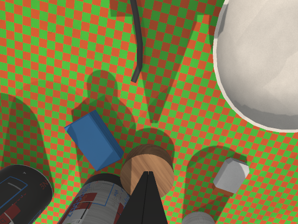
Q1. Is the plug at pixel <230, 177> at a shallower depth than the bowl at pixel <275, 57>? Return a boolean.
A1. false

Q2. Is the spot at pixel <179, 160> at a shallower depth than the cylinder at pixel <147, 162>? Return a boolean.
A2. false

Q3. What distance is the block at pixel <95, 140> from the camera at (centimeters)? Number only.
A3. 16.7

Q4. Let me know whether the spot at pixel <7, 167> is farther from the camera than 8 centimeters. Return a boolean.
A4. true

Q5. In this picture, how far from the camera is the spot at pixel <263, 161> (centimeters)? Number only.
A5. 18.1

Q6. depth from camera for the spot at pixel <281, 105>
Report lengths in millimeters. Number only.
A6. 154

